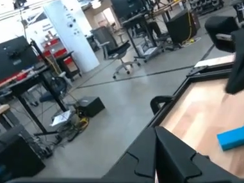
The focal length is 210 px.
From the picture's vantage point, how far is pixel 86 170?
2174 mm

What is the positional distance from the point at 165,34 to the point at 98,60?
203.5 centimetres

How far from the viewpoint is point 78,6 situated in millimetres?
5462

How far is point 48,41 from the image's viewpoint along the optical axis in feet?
16.985

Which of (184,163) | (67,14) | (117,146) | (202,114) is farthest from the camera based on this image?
(67,14)

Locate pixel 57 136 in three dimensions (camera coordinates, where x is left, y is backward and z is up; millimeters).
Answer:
(979, -3213, -690)

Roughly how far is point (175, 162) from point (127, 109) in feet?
9.924

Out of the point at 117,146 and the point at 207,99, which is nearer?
the point at 207,99

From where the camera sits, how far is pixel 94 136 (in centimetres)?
279.0

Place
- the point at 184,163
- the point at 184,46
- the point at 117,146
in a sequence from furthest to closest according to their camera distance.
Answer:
1. the point at 184,46
2. the point at 117,146
3. the point at 184,163

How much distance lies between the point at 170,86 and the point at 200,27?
2.627 m

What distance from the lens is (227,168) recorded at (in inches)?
13.20

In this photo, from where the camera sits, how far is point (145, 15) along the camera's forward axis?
4.612 m

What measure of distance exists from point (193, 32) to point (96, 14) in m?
2.571

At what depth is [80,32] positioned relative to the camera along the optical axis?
530.3 cm

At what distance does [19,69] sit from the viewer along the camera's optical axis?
9.734ft

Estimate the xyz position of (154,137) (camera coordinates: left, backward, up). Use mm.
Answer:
(-14, -89, -20)

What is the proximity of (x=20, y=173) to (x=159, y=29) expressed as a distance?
12.869 ft

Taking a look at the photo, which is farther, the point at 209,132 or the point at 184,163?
the point at 209,132

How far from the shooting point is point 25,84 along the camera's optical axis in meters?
3.212

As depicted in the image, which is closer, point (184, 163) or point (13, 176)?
point (184, 163)

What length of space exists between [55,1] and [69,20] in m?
0.492

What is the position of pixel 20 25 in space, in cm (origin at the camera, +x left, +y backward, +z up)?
(228.2, -486.2, 148.9)
